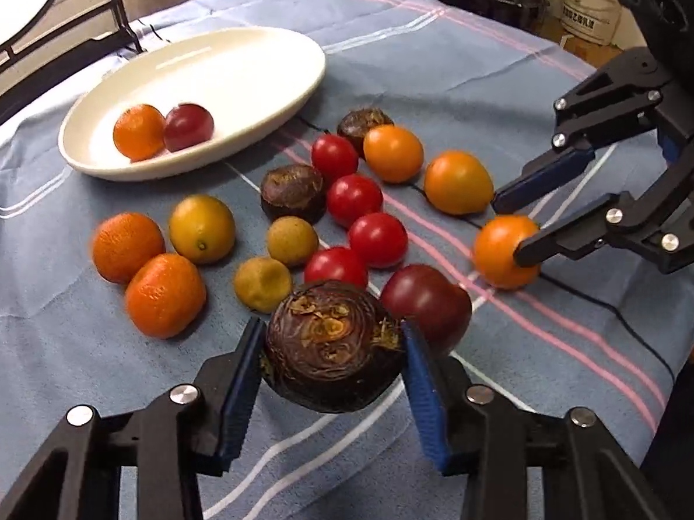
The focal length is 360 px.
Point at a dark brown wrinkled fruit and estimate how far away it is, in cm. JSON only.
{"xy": [333, 348], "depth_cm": 9.8}
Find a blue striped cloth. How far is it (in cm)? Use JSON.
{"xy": [45, 380], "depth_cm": 14.3}
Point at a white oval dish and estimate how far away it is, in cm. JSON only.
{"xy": [249, 83], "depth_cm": 32.1}
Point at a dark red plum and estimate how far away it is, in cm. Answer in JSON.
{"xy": [188, 126], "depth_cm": 22.5}
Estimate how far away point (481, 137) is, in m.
0.256
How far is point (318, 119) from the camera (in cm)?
27.9
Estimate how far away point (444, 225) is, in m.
0.202
